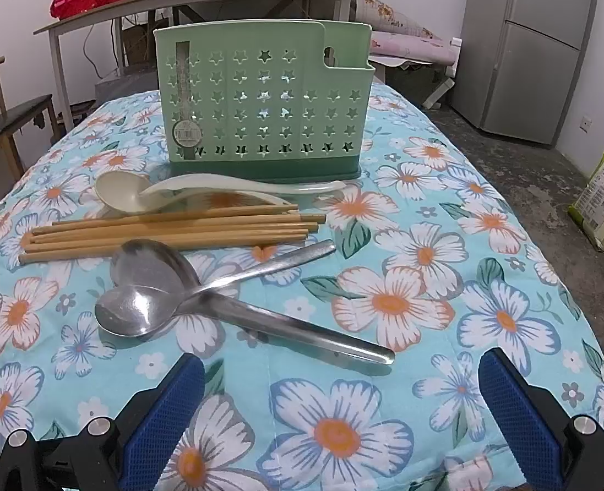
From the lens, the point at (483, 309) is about 18.9 centimeters away.
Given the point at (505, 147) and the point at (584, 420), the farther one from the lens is the point at (505, 147).
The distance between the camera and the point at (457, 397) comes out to 14.5 centimeters.
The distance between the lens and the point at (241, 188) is 25.1 centimeters.
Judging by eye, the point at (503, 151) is 163.1 centimeters from the camera.
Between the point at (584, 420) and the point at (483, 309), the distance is 14.4 centimeters.
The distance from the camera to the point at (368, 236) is 24.2 centimeters.
